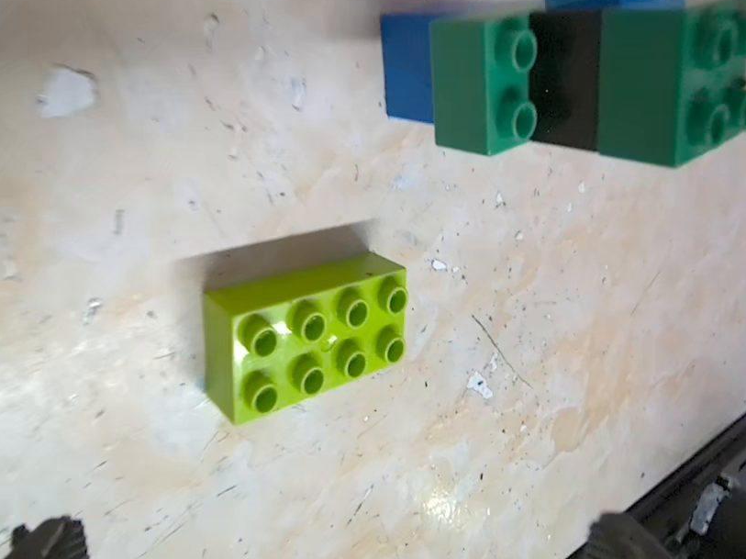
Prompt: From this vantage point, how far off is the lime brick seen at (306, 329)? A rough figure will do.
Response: 18 centimeters

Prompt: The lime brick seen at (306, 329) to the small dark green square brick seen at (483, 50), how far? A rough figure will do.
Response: 9 centimeters

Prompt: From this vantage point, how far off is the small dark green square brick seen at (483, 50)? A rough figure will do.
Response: 15 centimeters

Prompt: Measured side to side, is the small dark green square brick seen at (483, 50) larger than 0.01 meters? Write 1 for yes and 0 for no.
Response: 1

